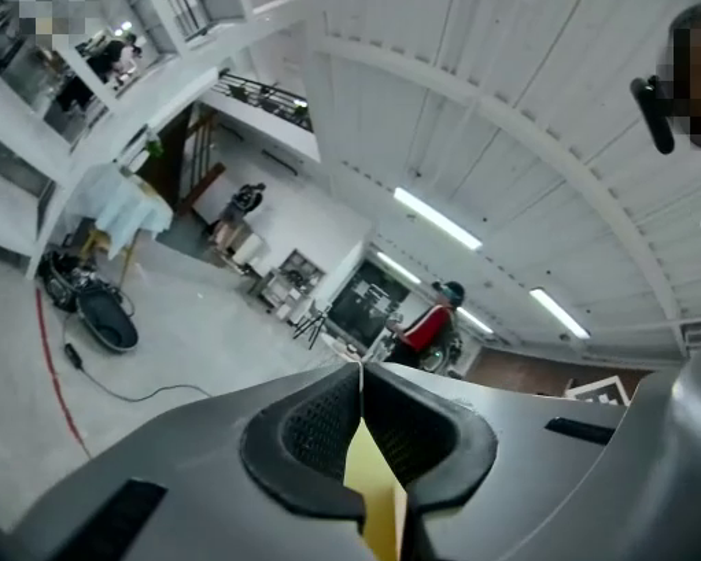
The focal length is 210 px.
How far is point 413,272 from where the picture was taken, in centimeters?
Approximately 499.4 cm
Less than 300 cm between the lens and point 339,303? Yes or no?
No
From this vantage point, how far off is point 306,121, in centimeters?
Approximately 392.1 cm
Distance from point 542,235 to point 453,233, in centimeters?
Approximately 104.9 cm
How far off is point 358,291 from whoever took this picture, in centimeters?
Approximately 622.1 cm
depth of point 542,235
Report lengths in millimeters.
Approximately 1776 mm
